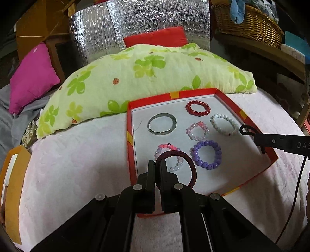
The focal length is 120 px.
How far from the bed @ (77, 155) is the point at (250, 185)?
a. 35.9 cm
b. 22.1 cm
a.
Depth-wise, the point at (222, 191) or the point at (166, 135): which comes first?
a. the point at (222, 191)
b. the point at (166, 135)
a.
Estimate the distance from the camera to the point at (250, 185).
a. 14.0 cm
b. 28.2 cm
a.
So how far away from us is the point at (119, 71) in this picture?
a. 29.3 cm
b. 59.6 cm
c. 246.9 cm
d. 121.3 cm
a.
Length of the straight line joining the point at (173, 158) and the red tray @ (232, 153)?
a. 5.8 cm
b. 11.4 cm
b.
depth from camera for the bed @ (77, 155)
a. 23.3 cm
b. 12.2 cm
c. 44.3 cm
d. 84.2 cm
a.
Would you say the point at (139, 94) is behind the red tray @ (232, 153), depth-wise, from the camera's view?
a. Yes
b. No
a.
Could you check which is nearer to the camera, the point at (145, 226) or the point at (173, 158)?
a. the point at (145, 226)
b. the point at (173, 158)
a.
